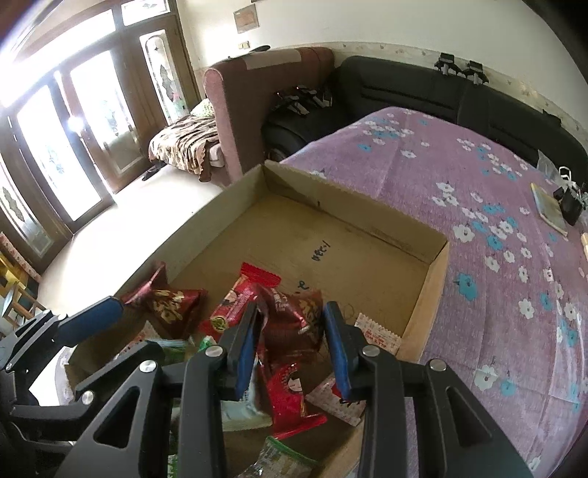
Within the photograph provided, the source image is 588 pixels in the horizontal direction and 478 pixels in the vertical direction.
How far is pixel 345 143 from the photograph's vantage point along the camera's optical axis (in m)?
0.327

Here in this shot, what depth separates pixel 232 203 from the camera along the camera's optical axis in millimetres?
224

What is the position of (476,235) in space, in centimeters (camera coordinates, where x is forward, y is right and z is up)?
(19.1, 20.6, 1.5)

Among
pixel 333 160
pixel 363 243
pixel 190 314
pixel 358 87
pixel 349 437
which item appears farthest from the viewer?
pixel 358 87

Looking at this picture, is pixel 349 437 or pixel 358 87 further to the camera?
pixel 358 87

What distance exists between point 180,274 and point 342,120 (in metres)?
1.360

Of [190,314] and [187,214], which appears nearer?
[190,314]

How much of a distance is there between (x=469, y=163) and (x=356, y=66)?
4.209ft

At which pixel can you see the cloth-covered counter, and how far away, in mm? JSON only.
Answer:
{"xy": [478, 184], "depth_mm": 248}

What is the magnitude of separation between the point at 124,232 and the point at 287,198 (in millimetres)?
1936

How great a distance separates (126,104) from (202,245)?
9.602 ft

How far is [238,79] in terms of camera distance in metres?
0.869

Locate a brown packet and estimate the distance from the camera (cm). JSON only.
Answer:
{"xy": [290, 331], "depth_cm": 11.2}

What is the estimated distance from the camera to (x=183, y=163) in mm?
1615

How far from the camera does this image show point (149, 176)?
82.81 inches

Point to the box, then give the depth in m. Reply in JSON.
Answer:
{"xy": [434, 279], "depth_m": 0.148}

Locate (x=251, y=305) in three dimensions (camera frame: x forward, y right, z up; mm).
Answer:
(114, -22, -29)

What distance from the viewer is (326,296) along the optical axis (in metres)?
0.172

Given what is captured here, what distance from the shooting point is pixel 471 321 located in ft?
0.462

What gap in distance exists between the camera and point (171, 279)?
191 mm
